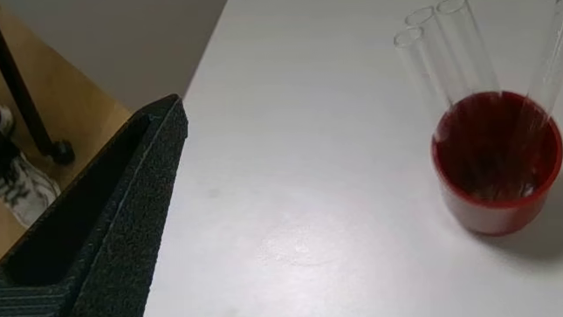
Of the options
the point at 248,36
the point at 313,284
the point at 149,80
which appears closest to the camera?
the point at 313,284

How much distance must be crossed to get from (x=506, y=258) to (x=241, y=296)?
0.683 ft

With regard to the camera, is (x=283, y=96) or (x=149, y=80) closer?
(x=283, y=96)

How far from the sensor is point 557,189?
1.346 feet

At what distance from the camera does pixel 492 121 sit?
0.38 metres

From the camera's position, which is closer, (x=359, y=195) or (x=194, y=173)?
(x=359, y=195)

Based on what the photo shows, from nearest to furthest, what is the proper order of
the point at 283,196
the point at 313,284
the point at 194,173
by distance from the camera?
the point at 313,284 < the point at 283,196 < the point at 194,173

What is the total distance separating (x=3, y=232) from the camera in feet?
5.11

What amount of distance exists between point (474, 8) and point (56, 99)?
145.0 centimetres

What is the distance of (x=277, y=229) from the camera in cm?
47.3

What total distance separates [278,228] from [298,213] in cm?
2.1

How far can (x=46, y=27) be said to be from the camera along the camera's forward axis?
90.5 centimetres

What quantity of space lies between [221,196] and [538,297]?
0.885 feet

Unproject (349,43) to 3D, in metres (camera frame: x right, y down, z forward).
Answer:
(0.065, -0.109, 0.523)

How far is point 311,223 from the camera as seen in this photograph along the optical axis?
1.525 ft

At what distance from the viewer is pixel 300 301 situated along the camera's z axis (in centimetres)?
44.3

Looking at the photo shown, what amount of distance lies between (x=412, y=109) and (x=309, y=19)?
145mm

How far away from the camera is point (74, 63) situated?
39.60 inches

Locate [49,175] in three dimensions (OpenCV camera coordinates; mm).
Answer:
(-598, 41, 1572)

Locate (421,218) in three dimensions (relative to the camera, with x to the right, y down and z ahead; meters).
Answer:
(0.111, 0.048, 0.437)

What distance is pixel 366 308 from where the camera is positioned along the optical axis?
425mm

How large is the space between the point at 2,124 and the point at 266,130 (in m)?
1.30

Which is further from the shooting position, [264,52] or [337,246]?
[264,52]
